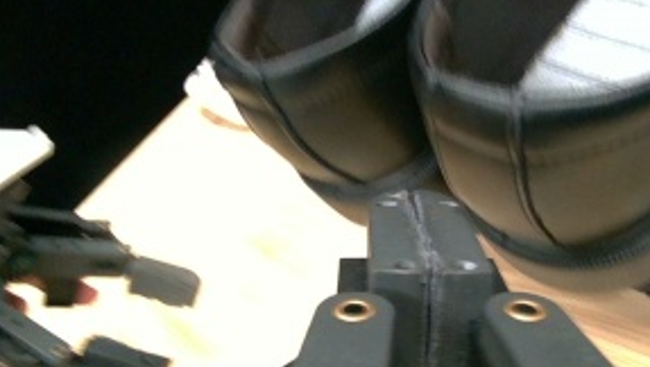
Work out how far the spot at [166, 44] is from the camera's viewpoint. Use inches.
41.2 in

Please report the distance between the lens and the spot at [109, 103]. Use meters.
1.046 m

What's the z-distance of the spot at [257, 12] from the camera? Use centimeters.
19.4 cm

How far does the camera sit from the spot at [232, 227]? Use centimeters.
40.4 cm

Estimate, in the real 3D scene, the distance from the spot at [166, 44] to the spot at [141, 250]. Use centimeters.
71.9 cm

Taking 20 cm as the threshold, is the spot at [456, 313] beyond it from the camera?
no

